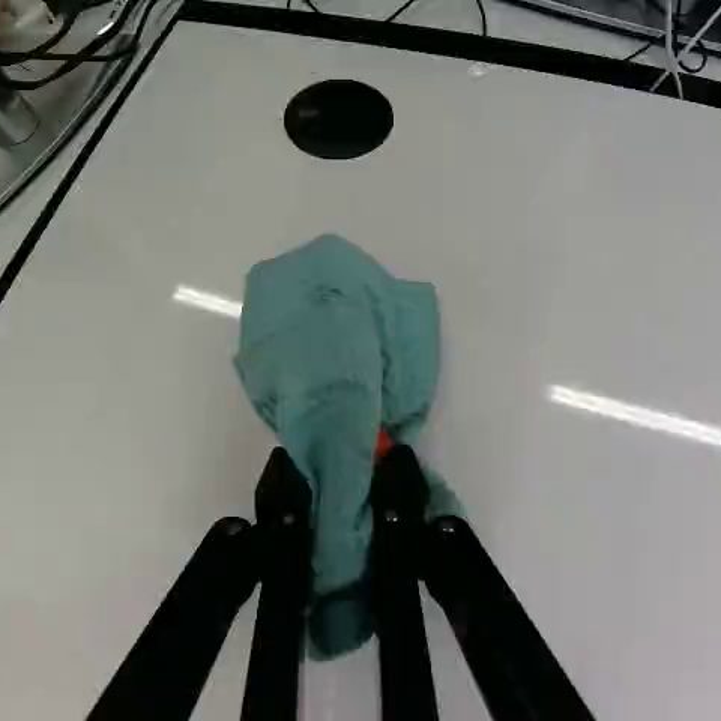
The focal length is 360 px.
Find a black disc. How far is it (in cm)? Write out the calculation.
Location: (340, 120)
Edges: (284, 120), (392, 120)
Size in pixels = 392 - 284 = 108 px
Actual size ≈ 8.5 cm
Depth = focal length * actual size / size in pixels = 360 * 8.5 / 108 = 28.3 cm
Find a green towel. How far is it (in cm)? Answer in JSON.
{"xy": [328, 338], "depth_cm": 14.4}
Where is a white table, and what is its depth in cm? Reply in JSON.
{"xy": [565, 556], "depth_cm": 17.9}
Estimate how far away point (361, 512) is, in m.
0.12
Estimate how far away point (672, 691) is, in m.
0.16
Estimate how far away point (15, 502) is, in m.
0.19
